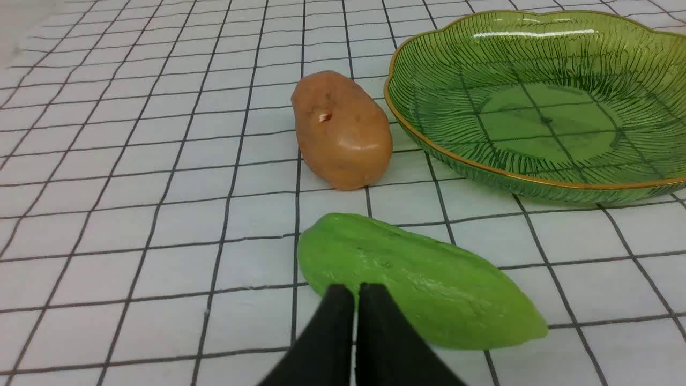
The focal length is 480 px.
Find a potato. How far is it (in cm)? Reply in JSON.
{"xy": [343, 129], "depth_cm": 29.7}
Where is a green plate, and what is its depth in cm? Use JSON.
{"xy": [429, 124], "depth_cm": 38.3}
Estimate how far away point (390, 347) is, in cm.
8.5
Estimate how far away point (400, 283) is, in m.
0.23
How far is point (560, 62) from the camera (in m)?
0.43
